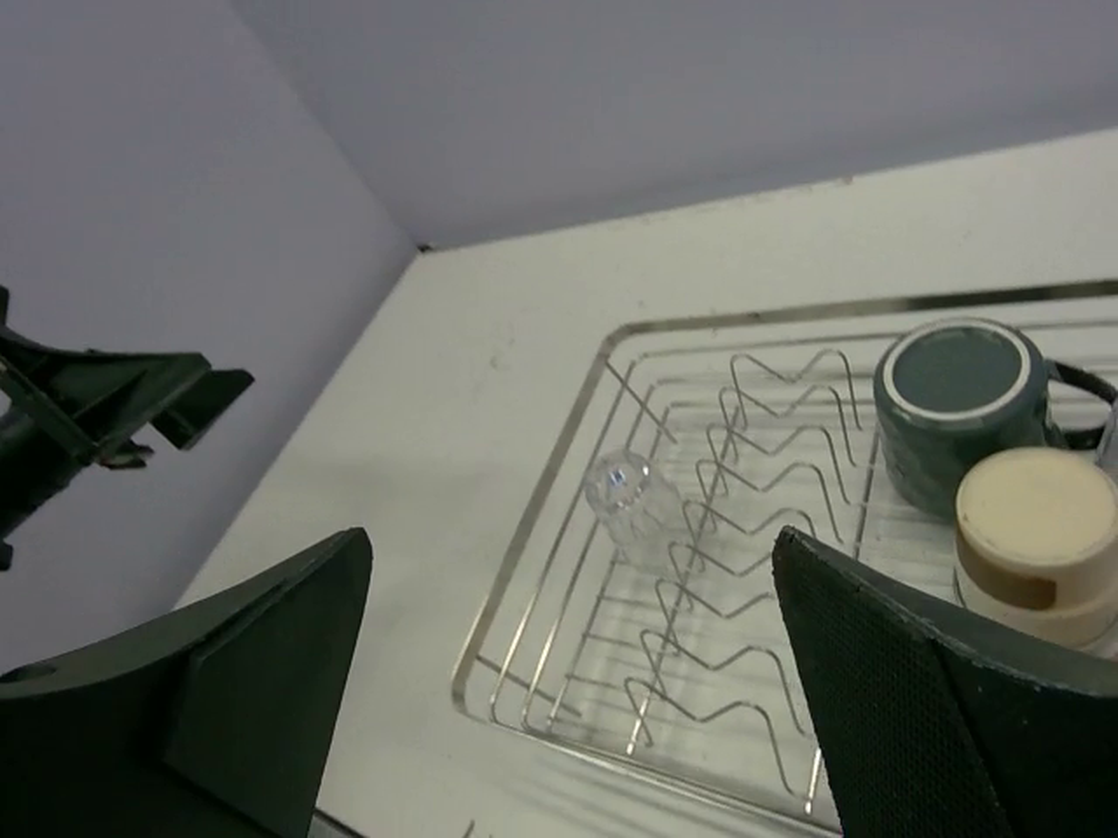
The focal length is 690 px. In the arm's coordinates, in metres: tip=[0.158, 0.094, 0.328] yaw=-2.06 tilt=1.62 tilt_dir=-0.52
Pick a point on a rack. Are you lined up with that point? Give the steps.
Rack: pixel (650, 671)
Going straight down, the gripper lands at: (861, 833)
Offset right in the image ≈ -0.111 m
Offset up in the image ≈ 0.110 m
Image right, in the arm's axes = (cos(yaw), sin(yaw)) = (cos(-2.06), sin(-2.06)) = (-0.470, -0.883)
Image up, in the arm's axes = (-sin(yaw), cos(yaw)) = (0.883, -0.470)
Move = offset right × image right + offset up × image up = -0.111 × (-0.470, -0.883) + 0.110 × (0.883, -0.470) = (0.149, 0.046) m
Target = tip + move = (0.158, 0.094) + (0.149, 0.046) = (0.307, 0.140) m
Distance to move = √(0.149² + 0.046²) = 0.156 m
Lined up (within 0.02 m)? 0.156 ≥ 0.02, so no
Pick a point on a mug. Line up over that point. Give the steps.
Mug: pixel (961, 384)
Going straight down, the gripper lands at: (861, 833)
Offset right in the image ≈ 0.121 m
Offset up in the image ≈ 0.173 m
Image right, in the arm's axes = (cos(yaw), sin(yaw)) = (cos(-2.06), sin(-2.06)) = (-0.470, -0.883)
Image up, in the arm's axes = (-sin(yaw), cos(yaw)) = (0.883, -0.470)
Move = offset right × image right + offset up × image up = 0.121 × (-0.470, -0.883) + 0.173 × (0.883, -0.470) = (0.096, -0.188) m
Target = tip + move = (0.158, 0.094) + (0.096, -0.188) = (0.254, -0.094) m
Distance to move = √(0.096² + (-0.188)²) = 0.211 m
Lined up before the move (within 0.02 m)? 0.211 ≥ 0.02, so no
